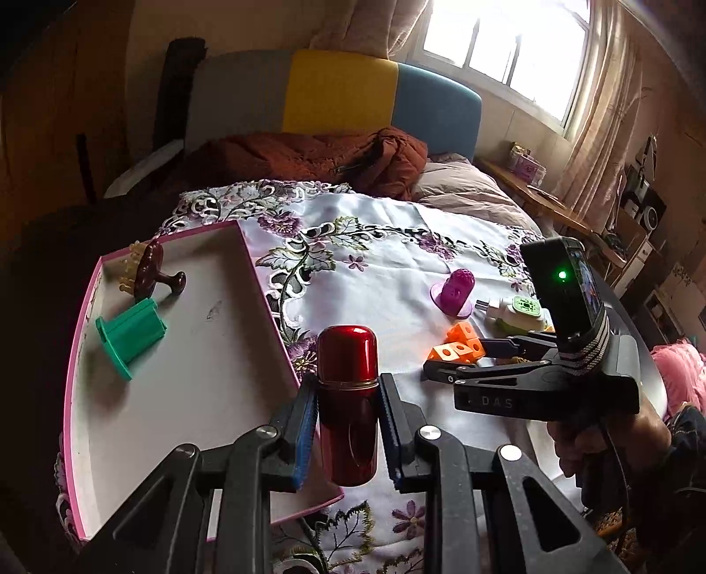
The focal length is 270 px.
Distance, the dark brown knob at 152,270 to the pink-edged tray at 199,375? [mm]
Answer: about 108 mm
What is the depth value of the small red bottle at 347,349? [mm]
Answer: about 103 mm
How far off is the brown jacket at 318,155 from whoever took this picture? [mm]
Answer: about 660 mm
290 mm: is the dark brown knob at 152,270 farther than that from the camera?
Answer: no
